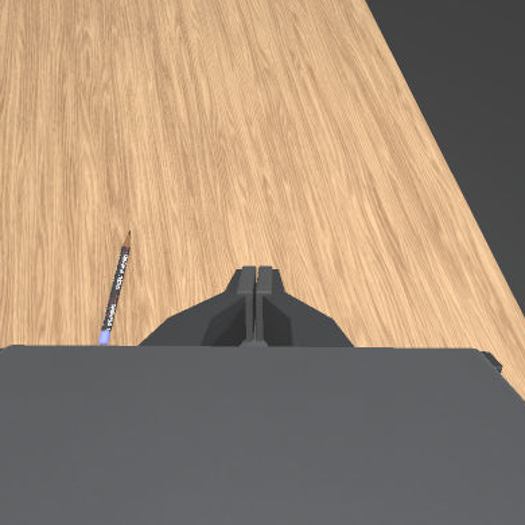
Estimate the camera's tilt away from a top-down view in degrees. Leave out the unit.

20

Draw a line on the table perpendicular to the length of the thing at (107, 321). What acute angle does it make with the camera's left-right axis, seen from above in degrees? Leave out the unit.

0

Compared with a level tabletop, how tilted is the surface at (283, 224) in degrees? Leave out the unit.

0

